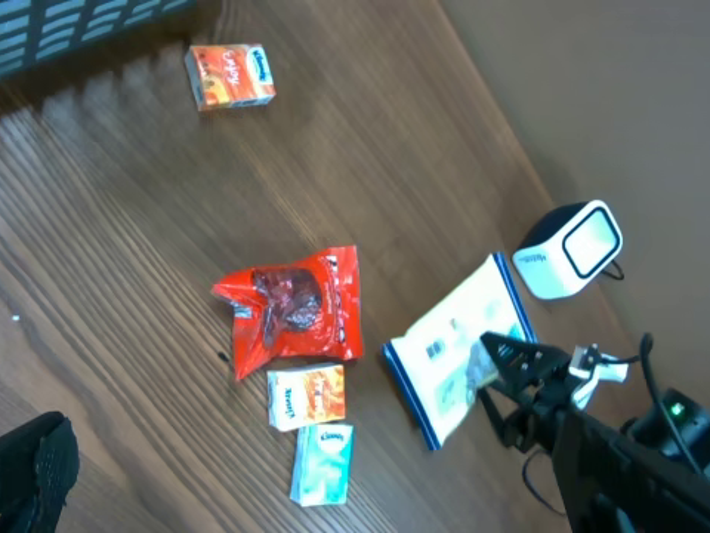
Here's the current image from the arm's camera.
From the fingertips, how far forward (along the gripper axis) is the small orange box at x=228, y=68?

about 15.7 in

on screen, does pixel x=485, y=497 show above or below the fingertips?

below

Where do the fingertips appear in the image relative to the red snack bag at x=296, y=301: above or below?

below

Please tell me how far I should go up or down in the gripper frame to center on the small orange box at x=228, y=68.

up by 1.7 in

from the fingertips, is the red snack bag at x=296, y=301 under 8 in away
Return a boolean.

false

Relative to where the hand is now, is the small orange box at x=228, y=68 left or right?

left

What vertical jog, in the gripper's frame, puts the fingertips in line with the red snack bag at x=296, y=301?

down by 5.6 in

